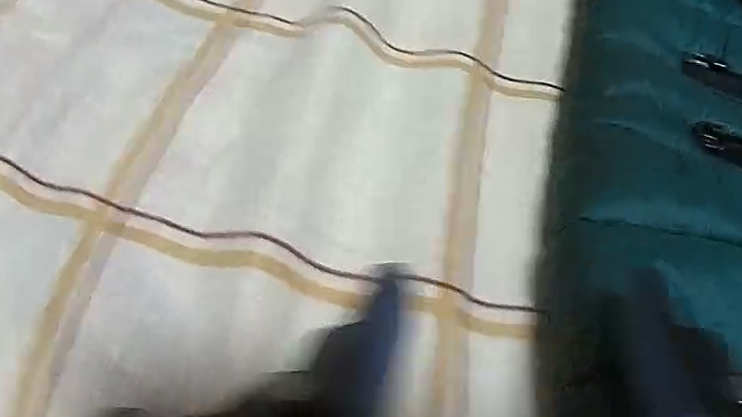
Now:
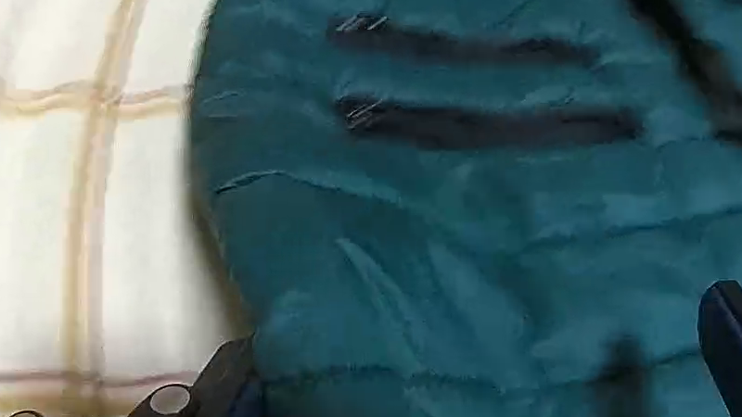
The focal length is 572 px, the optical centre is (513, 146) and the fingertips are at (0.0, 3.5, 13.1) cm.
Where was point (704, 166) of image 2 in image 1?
out of view
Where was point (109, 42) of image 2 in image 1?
[481, 25]
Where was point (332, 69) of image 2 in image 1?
[691, 98]
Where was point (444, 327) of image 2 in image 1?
out of view
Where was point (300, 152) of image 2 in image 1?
[672, 158]
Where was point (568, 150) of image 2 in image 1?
out of view
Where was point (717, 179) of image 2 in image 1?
out of view
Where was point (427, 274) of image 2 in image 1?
out of view
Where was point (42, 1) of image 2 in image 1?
out of view
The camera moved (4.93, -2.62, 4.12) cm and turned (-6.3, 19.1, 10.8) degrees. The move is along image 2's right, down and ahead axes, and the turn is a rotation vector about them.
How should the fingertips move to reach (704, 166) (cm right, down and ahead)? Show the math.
Same point in image 1: out of view, so can't triangulate
Depth by eye ≈ 21.0 cm
Right of the camera ≈ 7.3 cm
Down from the camera ≈ 0.8 cm
Offset = (right, down, depth) - fingertips = (7.3, 0.8, 21.0) - (0.0, 3.5, 13.1) = (7.3, -2.7, 7.9) cm
Would the fingertips close on that exact spot? no
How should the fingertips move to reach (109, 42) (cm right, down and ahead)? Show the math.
Same point in image 1: (481, 25)
Lens distortion: too large to triangulate
Depth by eye ≈ 17.2 cm
Right of the camera ≈ -15.1 cm
Down from the camera ≈ -3.9 cm
Offset = (right, down, depth) - fingertips = (-15.1, -3.9, 17.2) - (0.0, 3.5, 13.1) = (-15.1, -7.4, 4.1) cm
Would the fingertips close on that exact spot? no
